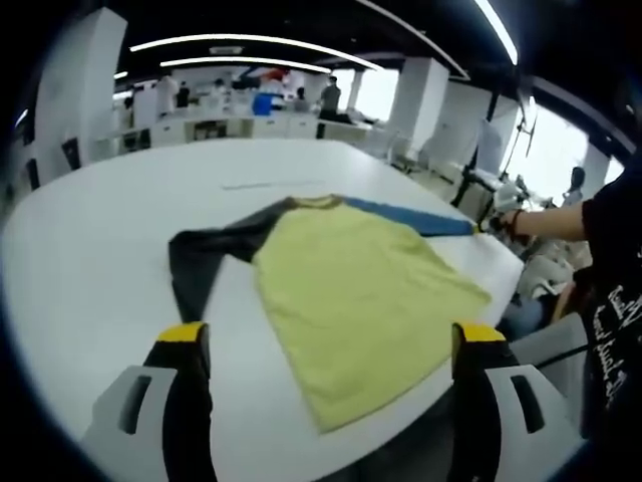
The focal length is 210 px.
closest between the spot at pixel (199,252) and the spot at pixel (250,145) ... The spot at pixel (199,252)
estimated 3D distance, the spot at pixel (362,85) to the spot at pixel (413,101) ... 216cm
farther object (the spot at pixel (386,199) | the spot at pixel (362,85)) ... The spot at pixel (362,85)
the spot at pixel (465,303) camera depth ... 31cm
